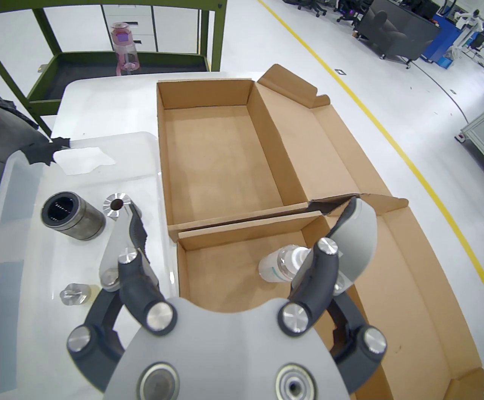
Would the bearing located at x=72, y=215 make it through a 10 centimetres-wide passage?
yep
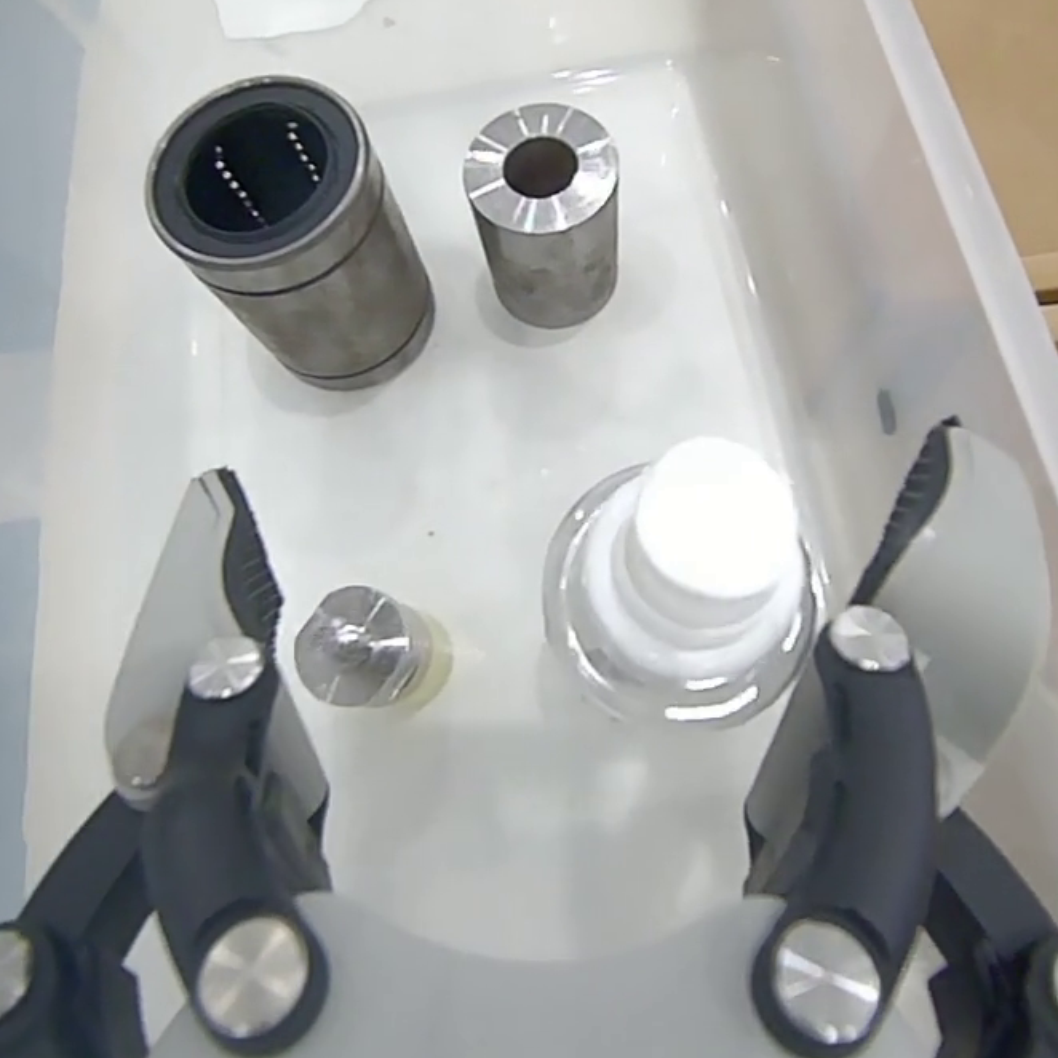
Would the smaller steel bushing located at x=540, y=218 make it through a 4.7 centimetres-wide passage?
yep
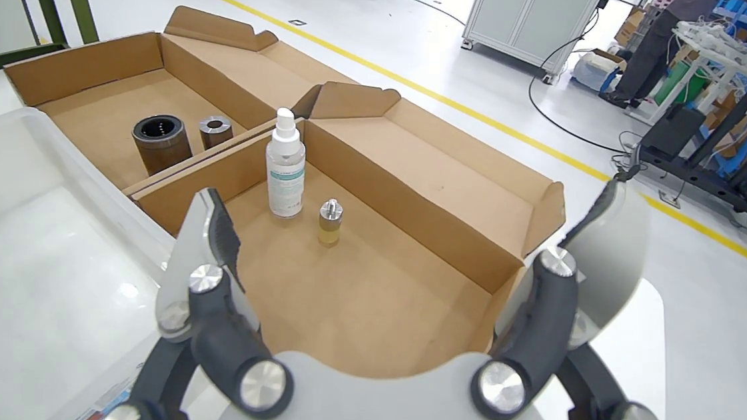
Would the bottle located at x=286, y=177 make it through a 7.5 centimetres-wide passage?
yep
